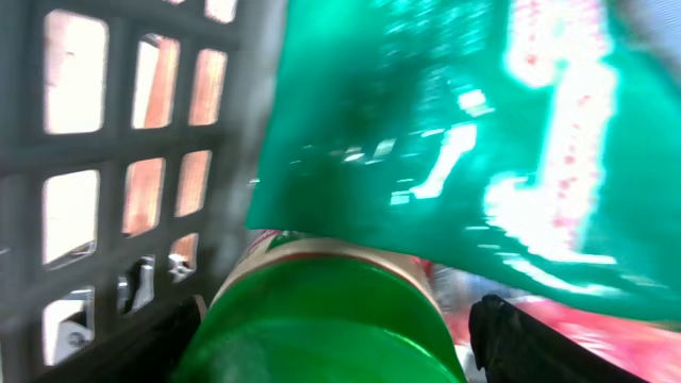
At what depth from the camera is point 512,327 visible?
0.260ft

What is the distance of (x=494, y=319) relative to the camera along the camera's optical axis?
0.289 ft

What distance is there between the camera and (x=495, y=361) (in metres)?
0.087

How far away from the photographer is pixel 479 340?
9.7cm

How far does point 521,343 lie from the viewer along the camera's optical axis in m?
0.075

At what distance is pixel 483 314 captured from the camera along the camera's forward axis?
0.095 m

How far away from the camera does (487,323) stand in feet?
0.304

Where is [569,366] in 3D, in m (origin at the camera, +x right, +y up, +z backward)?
(0.041, -0.031, -0.061)

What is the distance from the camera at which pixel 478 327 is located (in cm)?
9.8
